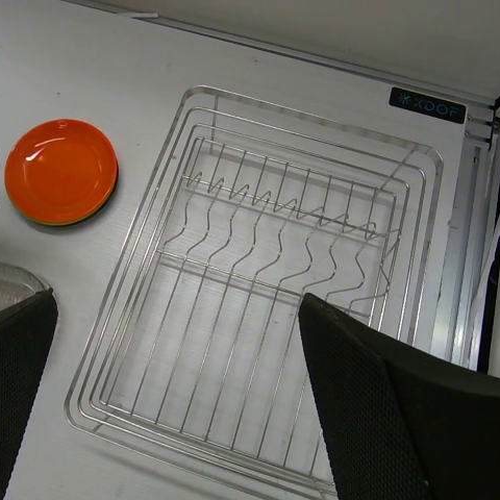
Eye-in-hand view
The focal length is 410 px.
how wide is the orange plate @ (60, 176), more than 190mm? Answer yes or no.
No.
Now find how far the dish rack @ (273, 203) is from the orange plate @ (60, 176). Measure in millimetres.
Around 294mm.
